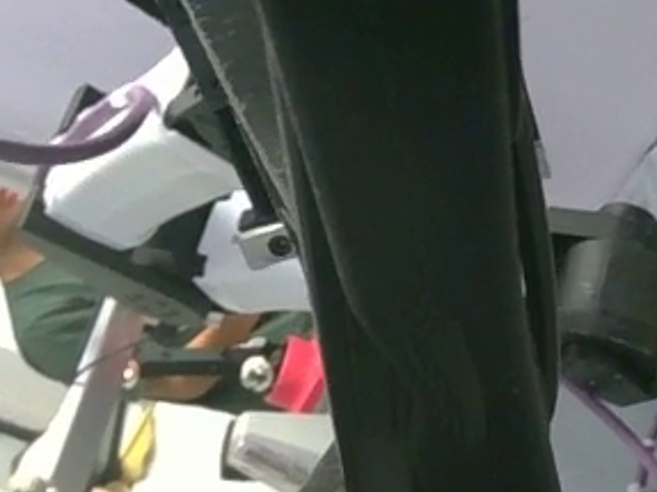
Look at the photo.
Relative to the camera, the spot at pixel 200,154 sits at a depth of 42.6 centimeters.
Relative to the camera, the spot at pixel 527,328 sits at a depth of 8.2 centimeters.
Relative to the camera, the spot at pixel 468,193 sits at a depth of 7.3 centimeters.
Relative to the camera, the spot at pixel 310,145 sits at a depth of 7.2 centimeters.
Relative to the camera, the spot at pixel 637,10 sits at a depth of 71.3 centimeters.
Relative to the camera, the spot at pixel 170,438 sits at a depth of 321.2 centimeters.
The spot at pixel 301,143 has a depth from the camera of 7.2 centimeters.
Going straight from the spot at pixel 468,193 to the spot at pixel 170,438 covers 324.0 centimeters.
